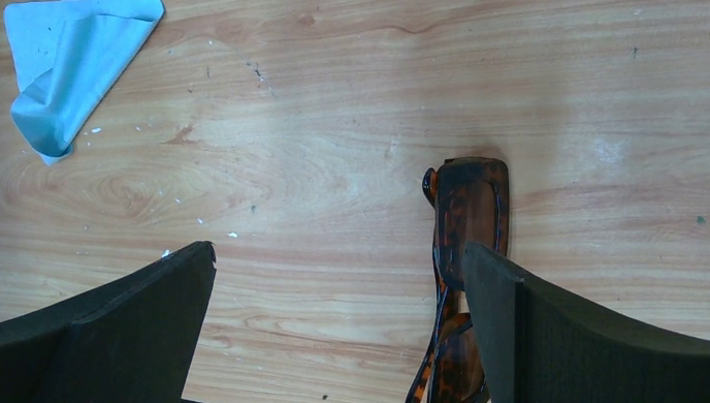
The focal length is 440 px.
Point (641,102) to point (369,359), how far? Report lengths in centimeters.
20.2cm
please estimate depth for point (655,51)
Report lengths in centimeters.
18.9cm
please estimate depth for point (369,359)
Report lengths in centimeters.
27.8cm
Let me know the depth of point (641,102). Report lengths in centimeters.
19.6cm
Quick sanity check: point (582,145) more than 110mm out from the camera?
yes
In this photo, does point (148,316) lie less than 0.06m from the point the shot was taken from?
no
